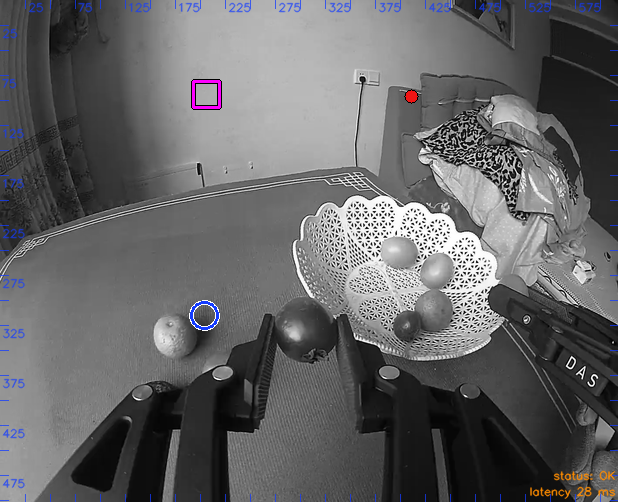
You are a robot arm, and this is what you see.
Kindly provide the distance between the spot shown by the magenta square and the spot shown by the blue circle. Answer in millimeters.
1219
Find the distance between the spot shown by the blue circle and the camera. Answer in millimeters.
245
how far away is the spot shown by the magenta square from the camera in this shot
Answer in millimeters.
1065
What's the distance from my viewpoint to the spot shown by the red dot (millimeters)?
1354
